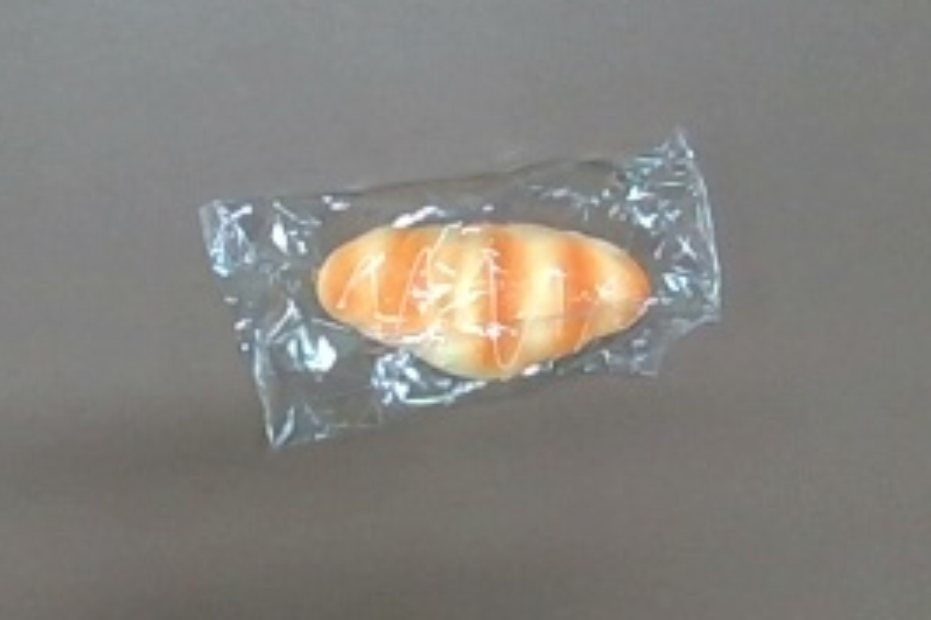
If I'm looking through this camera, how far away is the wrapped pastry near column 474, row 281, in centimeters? I'd estimate 55.1 cm.
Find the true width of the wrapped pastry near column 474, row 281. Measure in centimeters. Around 8.9 cm, I'd say.
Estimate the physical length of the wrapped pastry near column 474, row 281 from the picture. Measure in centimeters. close to 19.9 cm
